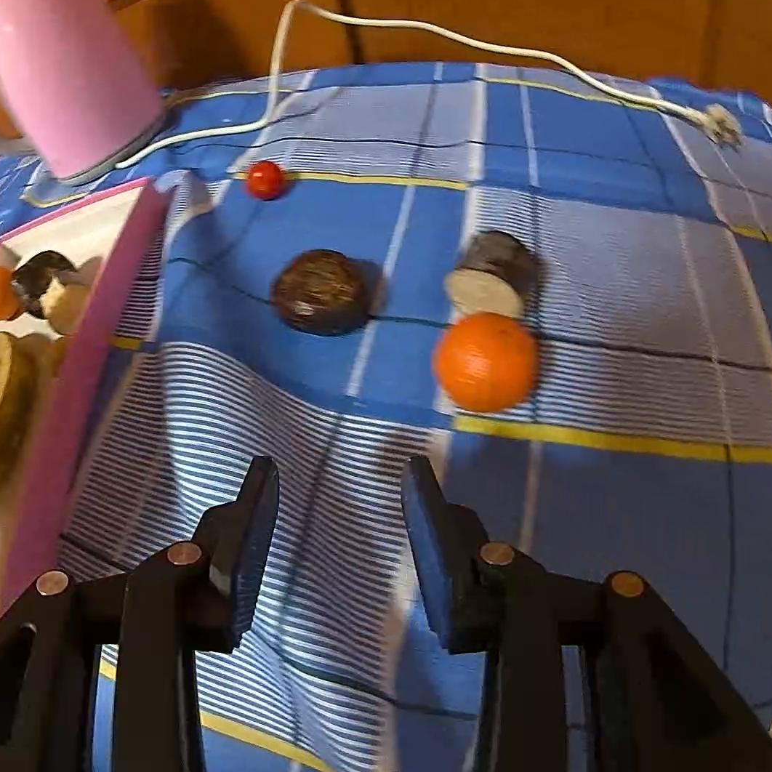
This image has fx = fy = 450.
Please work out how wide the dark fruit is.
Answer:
0.047 metres
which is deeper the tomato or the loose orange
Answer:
The tomato
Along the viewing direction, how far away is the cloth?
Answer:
0.130 metres
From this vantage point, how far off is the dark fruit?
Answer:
0.196 metres
